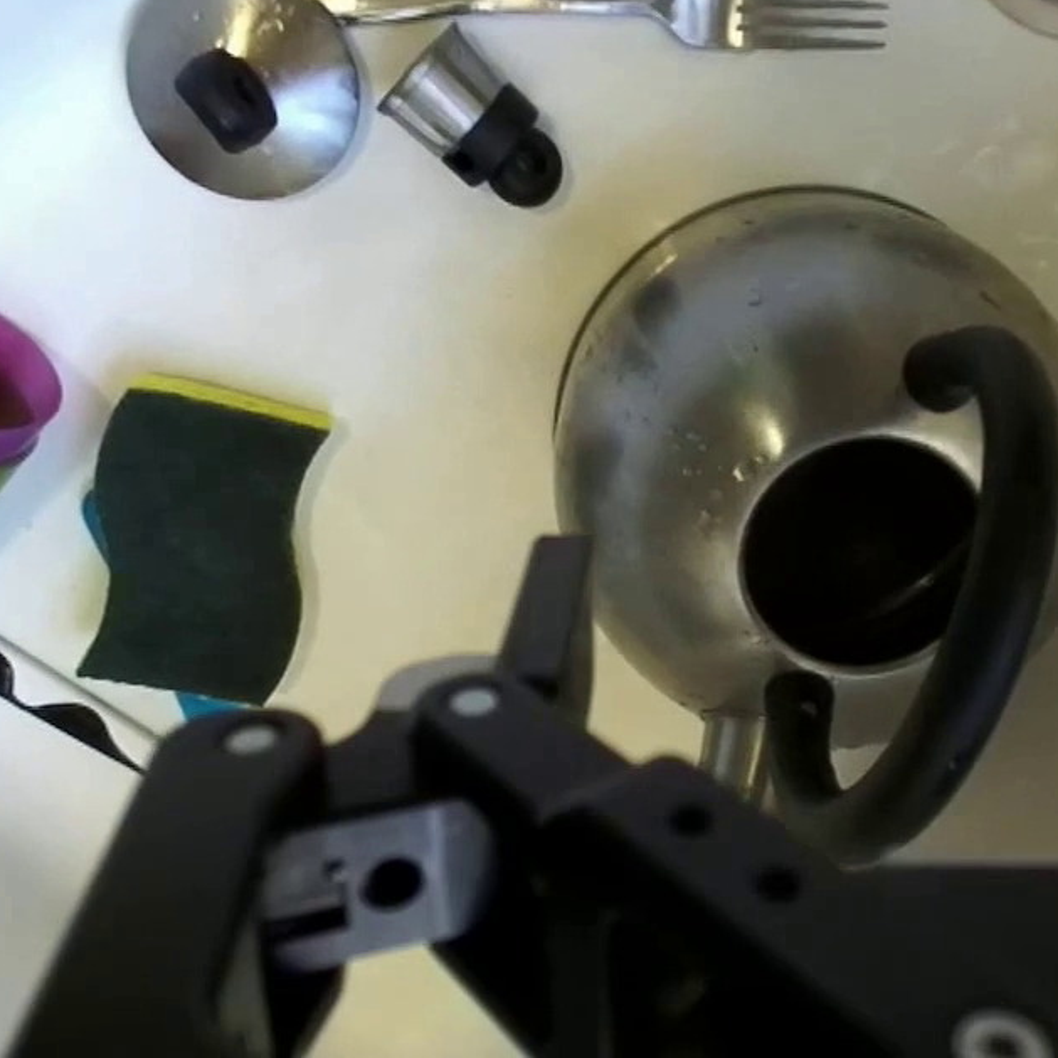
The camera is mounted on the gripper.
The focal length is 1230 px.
Tell me the width of the sponge in the real world. Measure in mm. Digits only.
76
What's the distance from my viewpoint to the sponge (mm)? Digits only.
449
Report the depth value at the kettle. Measure in mm. Digits only.
367
length the sponge please
Measure in mm. Digits only.
118
Give me the range from the camera to the fork. Measure in mm. Digits only.
422
